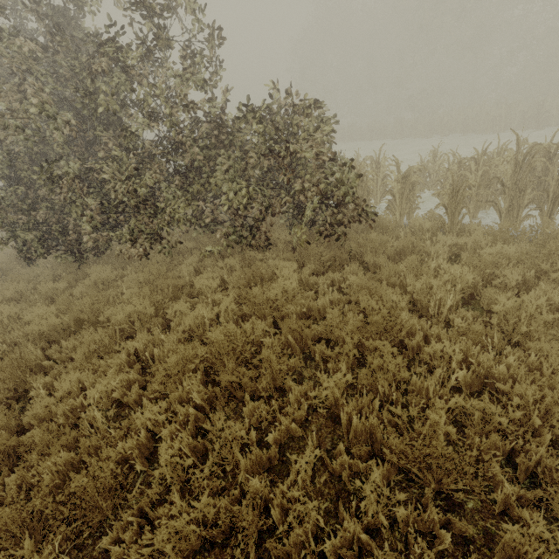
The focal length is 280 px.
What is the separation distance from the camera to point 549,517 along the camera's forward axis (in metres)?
2.14

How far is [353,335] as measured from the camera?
362cm

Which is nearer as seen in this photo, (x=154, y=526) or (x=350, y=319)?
(x=154, y=526)

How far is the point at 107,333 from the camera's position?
4680 mm

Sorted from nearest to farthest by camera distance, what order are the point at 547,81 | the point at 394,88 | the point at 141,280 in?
1. the point at 141,280
2. the point at 547,81
3. the point at 394,88

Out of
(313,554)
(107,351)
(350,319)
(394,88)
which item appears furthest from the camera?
(394,88)

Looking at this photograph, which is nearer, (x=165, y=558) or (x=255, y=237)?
(x=165, y=558)

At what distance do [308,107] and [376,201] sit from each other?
5.00 meters

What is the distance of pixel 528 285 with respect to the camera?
4.25 metres

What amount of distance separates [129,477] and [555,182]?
8.66 meters

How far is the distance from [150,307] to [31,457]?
2.64m

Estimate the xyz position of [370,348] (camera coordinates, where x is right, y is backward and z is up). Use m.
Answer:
(1.16, -3.54, -0.87)

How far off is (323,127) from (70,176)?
17.9 feet

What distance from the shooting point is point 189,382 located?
3502mm

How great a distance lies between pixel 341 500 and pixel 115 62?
7372 mm

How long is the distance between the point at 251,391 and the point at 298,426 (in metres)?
0.79

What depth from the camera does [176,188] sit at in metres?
5.82

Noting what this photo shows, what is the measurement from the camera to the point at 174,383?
12.2 ft

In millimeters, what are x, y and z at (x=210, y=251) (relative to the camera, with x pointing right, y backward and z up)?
(-1899, -7742, 762)

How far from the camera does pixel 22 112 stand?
5438 millimetres

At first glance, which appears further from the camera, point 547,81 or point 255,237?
point 547,81
